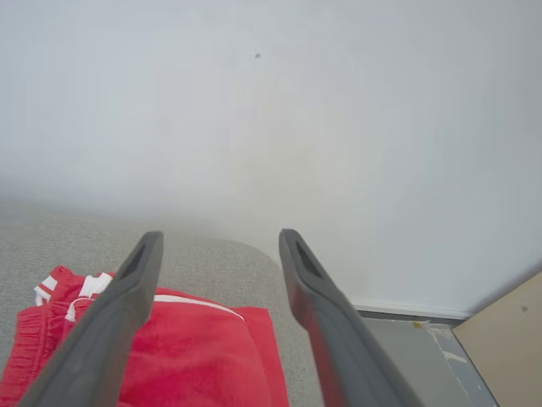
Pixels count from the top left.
Input: Which is the far one, the surface at (x=397, y=238) or the surface at (x=327, y=197)?
Output: the surface at (x=397, y=238)
Input: Which is the far one, the surface at (x=333, y=49) or the surface at (x=408, y=272)?
Output: the surface at (x=408, y=272)
Input: Which is the far one, the surface at (x=421, y=33) or the surface at (x=425, y=126)?
Output: the surface at (x=425, y=126)
Input: What's the as-the-crow-flies distance from the surface at (x=421, y=33) to the surface at (x=425, y=126) (m)?
Output: ~0.129 m
Input: How far is the surface at (x=384, y=84) from where the picture was taken (m)?
Output: ~0.431 m
Input: Quick check: how far is the surface at (x=333, y=49) from the surface at (x=408, y=272) (m)?
Output: ~0.500 m
